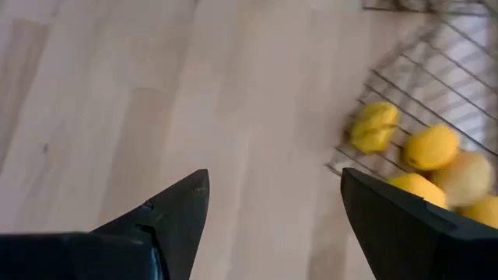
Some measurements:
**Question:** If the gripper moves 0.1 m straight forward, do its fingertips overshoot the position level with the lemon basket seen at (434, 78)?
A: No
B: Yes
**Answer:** A

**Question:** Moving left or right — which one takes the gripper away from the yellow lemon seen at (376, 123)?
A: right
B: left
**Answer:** B

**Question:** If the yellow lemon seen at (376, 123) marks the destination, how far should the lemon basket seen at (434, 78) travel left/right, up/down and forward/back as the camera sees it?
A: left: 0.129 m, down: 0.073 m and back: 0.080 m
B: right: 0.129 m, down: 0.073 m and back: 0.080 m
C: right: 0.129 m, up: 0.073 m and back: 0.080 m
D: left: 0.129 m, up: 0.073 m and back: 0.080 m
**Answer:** A

